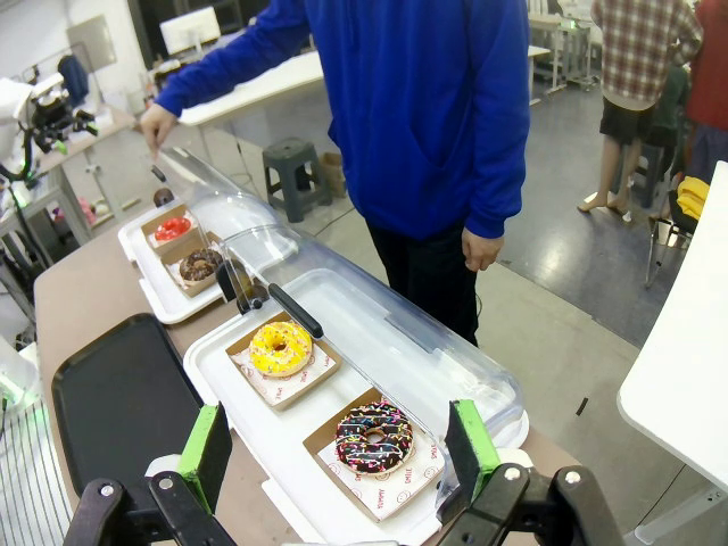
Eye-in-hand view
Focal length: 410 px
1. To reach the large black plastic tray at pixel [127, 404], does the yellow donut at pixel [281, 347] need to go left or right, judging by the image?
left
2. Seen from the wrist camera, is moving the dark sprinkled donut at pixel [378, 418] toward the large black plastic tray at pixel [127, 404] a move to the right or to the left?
left
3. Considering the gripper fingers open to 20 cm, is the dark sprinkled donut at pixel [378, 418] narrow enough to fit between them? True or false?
True.
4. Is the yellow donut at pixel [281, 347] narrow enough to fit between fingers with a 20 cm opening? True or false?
True.
